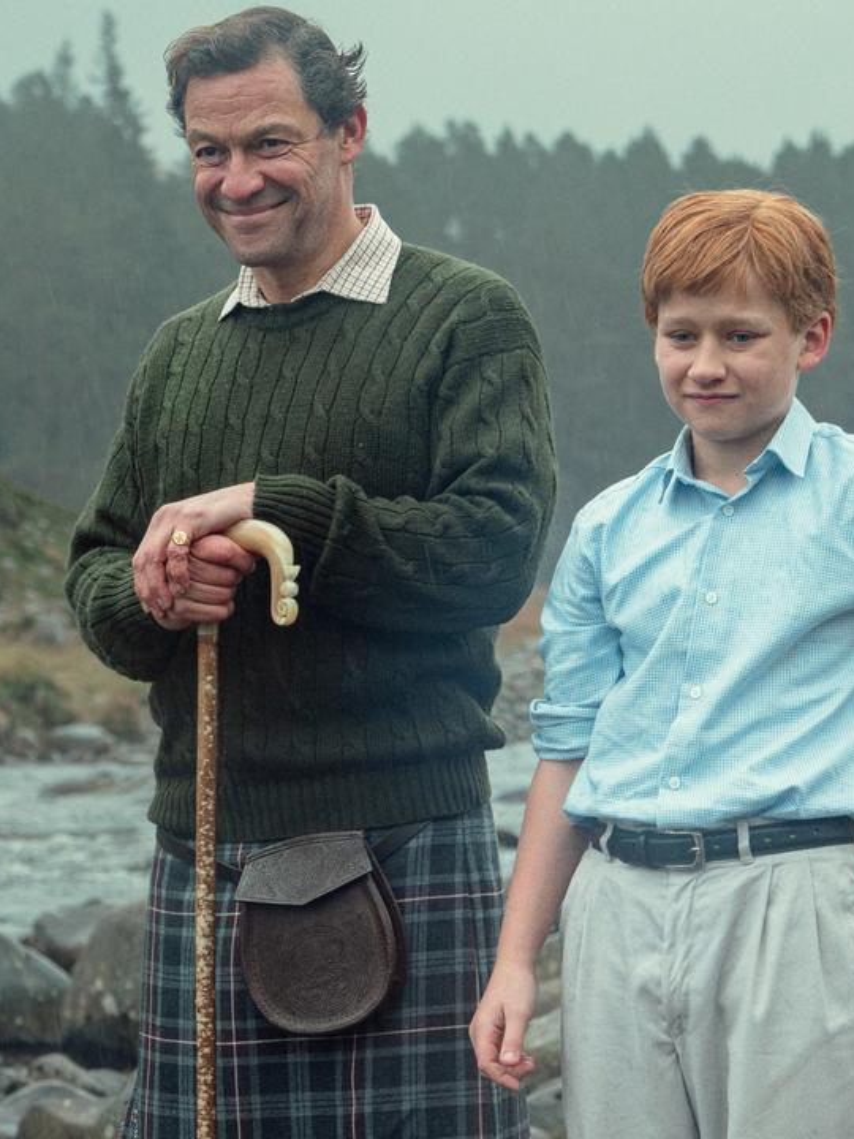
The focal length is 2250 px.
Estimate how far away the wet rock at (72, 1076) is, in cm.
699.6
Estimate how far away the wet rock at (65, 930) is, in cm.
885.9
